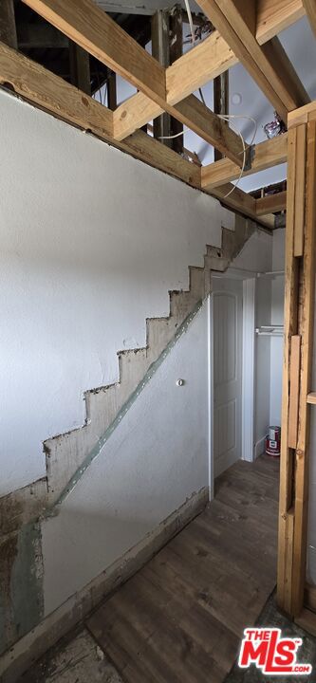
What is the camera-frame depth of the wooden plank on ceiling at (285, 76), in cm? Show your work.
Edges: (268, 40), (302, 106)
Real span across the line of sight ≈ 29.5 cm
Span in pixels = √((302 - 268)² + (106 - 40)²) = 74 px
Focal length ≈ 280 px
Depth = focal length × real span / span in pixels = 280 × 29.5 / 74 = 111.6 cm
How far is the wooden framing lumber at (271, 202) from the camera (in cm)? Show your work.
Edges: (256, 209), (286, 201)
Real span across the line of sight ≈ 27.3 cm
Span in pixels = √((286 - 256)² + (209 - 201)²) = 31 px
Depth = focal length × real span / span in pixels = 280 × 27.3 / 31 = 246.6 cm
